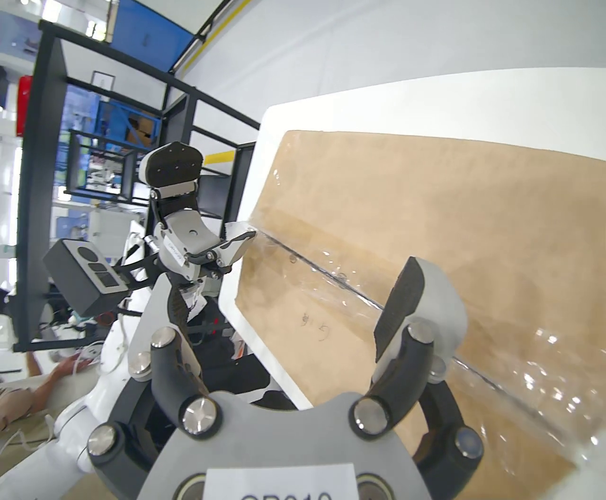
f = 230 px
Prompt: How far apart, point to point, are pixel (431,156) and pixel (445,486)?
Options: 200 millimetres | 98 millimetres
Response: 200 millimetres

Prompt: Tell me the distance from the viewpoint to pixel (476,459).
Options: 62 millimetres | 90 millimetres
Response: 62 millimetres

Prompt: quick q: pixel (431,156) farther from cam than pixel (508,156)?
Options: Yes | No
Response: Yes

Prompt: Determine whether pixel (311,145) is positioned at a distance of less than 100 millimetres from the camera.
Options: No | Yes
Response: No

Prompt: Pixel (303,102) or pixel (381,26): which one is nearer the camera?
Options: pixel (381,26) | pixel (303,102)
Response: pixel (303,102)

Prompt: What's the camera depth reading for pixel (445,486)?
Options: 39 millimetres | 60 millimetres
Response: 60 millimetres

